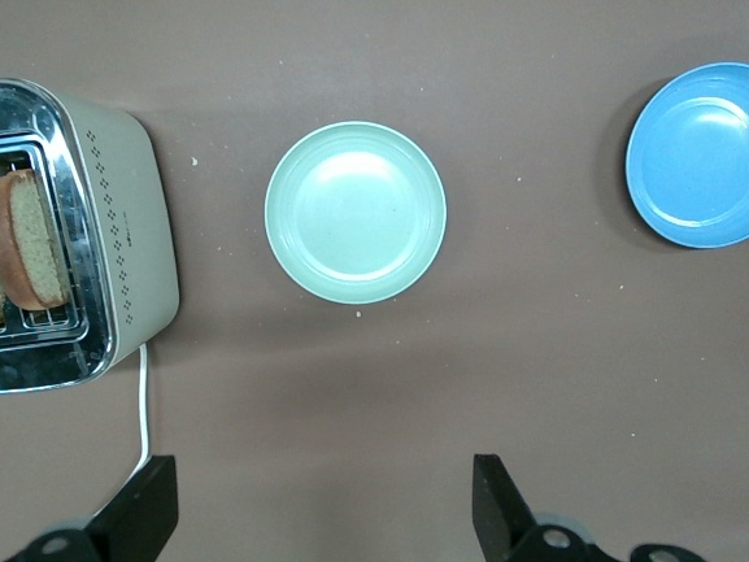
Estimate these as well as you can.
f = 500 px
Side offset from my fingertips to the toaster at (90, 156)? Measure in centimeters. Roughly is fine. left: 21 centimeters
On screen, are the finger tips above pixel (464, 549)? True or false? true
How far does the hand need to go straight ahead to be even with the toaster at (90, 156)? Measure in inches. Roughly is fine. 10 inches
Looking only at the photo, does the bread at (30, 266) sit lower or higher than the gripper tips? higher
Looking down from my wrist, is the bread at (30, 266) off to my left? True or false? true
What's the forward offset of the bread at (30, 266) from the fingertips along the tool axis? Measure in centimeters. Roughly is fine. 20 centimeters
